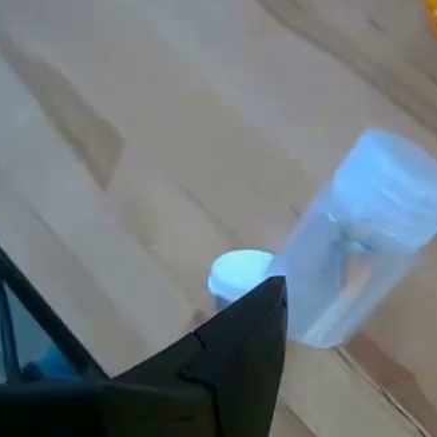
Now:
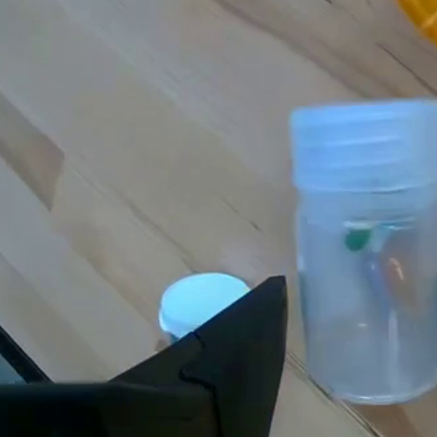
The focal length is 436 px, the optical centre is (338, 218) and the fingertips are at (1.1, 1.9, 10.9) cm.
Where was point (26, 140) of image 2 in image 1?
[91, 129]
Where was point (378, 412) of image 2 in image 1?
[390, 377]
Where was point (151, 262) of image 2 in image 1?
[197, 238]
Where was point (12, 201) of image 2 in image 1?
[69, 181]
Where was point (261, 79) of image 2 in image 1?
[312, 87]
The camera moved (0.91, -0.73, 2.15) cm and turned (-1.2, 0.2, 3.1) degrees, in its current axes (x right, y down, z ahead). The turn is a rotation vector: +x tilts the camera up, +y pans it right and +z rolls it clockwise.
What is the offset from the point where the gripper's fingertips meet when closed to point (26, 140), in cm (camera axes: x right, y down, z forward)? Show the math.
Same point in image 1: (91, 129)
Lens distortion: small
Corrected for the turn = (91, 129) rotated by (1.2, -0.2, -3.1) degrees = (83, 133)
Disparity in x = 83 − 26 = 57 px
Pixels from centre = 83 − 338 = -255 px
Depth = (focal length × move right − pixels from centre × move ahead) ÷ disparity = (436 × 0.91 − (-255) × 2.15) ÷ 57 = (396.76 − (-548.25)) ÷ 57 = 945.01 ÷ 57 = 16.6 cm
Right of the camera ≈ -12.1 cm
Down from the camera ≈ -3.0 cm
Offset = (right, down, depth) − fingertips = (-12.1, -3.0, 16.6) − (1.1, 1.9, 10.9) = (-13.2, -4.9, 5.7) cm
Between the fingers? no
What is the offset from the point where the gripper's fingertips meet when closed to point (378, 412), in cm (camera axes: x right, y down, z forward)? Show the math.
Same point in image 1: (390, 377)
Lens distortion: small
Corrected for the turn = (390, 377) rotated by (1.2, -0.2, -3.1) degrees = (396, 364)
Disparity in y = 364 − 412 = -48 px
Pixels from centre = 364 − 218 = 146 px
Depth = (focal length × move down − pixels from centre × move ahead) ÷ disparity = (436 × (-0.73) − 146 × 2.15) ÷ (-48) = (-318.28 − 313.9) ÷ (-48) = -632.18 ÷ (-48) = 13.2 cm
Right of the camera = (x − centre x) × depth ÷ focal length = (378 − 338) × 13.2 ÷ 436 = 1.2 cm
Down from the camera = (y − centre y) × depth ÷ focal length = (412 − 218) × 13.2 ÷ 436 = 5.9 cm
Offset = (right, down, depth) − fingertips = (1.2, 5.9, 13.2) − (1.1, 1.9, 10.9) = (0.1, 4.0, 2.3) cm
Between the fingers? no
